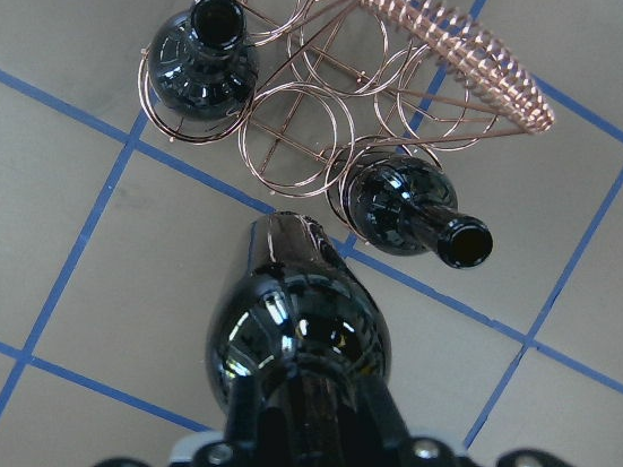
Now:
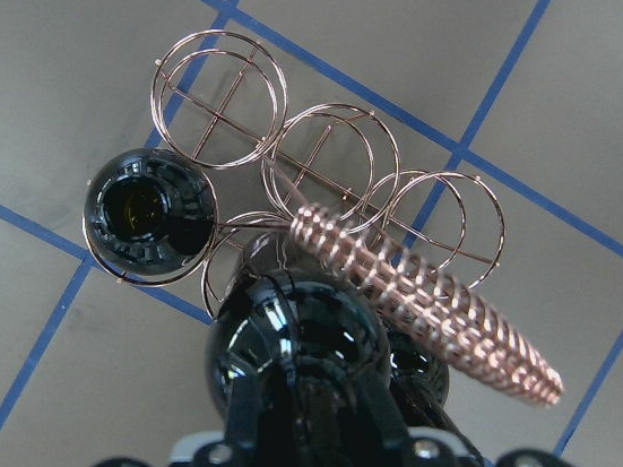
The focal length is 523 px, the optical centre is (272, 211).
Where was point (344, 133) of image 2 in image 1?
[357, 20]
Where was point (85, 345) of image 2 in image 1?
[130, 221]
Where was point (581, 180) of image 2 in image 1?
[571, 61]
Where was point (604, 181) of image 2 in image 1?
[592, 62]
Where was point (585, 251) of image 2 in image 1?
[574, 127]
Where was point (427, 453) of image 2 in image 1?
on the gripper
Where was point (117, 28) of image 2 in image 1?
out of view
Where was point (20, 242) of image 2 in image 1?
[68, 128]
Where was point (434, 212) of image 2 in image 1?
[440, 93]
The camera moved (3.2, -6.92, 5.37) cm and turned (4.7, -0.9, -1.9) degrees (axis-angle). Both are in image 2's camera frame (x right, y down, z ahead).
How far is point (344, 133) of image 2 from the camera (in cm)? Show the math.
In image 1: (357, 20)
Lens distortion: small
Corrected for the turn = (357, 20) rotated by (-4.7, 0.9, 1.9) degrees = (369, 70)
Shift in y = 70 - 133 = -63 px
Pixels from centre = 70 - 211 = -141 px
Depth = (focal length * move down - pixels from centre * move ahead) / shift = (523 * (-6.92) - (-141) * 5.37) / (-63) = (-3619.16 - (-757.17)) / (-63) = -2861.99 / (-63) = 45.4 cm
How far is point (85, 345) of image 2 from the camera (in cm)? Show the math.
In image 1: (130, 221)
Lens distortion: small
Corrected for the turn = (130, 221) rotated by (-4.7, 0.9, 1.9) degrees = (137, 259)
Shift in y = 259 - 345 = -86 px
Pixels from centre = 259 - 211 = 48 px
Depth = (focal length * move down - pixels from centre * move ahead) / shift = (523 * (-6.92) - 48 * 5.37) / (-86) = (-3619.16 - 257.76) / (-86) = -3876.92 / (-86) = 45.1 cm
